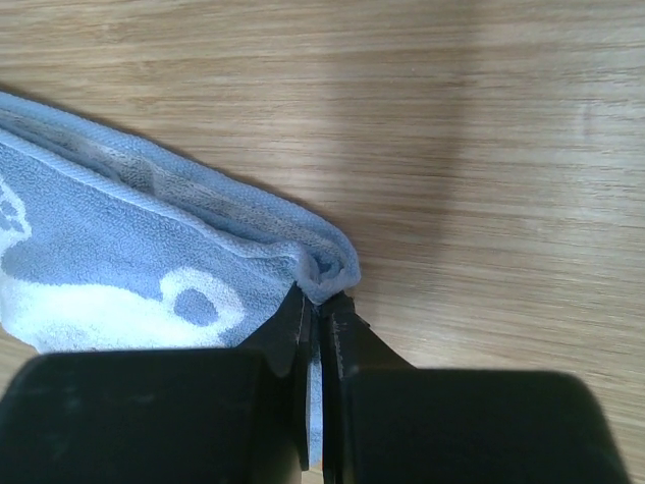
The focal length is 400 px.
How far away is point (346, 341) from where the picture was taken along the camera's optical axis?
3.46 inches

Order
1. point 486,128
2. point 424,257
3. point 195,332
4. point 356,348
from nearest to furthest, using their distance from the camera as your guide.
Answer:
point 356,348 < point 486,128 < point 424,257 < point 195,332

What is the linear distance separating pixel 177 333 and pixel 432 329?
0.352 ft

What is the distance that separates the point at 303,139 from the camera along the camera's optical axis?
4.85 inches

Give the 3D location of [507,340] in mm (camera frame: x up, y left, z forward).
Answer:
(-34, -64, 136)

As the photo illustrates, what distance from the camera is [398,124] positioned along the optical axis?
0.111 metres

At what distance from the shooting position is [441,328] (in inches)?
5.64

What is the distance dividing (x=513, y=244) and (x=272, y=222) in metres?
0.078

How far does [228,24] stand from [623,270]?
13.2cm

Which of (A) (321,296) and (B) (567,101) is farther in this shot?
(A) (321,296)

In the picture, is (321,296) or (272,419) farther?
(321,296)

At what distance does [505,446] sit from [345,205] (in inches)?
4.11

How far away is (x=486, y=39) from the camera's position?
9.4 centimetres

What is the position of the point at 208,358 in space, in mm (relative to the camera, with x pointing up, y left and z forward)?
(-10, 10, 35)

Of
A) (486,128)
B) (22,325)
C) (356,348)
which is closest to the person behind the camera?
(356,348)

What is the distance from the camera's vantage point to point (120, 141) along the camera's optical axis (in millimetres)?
144

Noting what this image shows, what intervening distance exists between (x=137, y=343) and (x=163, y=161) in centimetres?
9.3

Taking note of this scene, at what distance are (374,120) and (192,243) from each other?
8.0cm

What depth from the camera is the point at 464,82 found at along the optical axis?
10.0 cm

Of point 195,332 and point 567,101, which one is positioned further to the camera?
point 195,332

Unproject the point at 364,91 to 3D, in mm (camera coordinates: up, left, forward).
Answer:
(42, -12, 110)

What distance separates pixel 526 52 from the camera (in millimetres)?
92

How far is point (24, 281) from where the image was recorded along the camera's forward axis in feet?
0.605
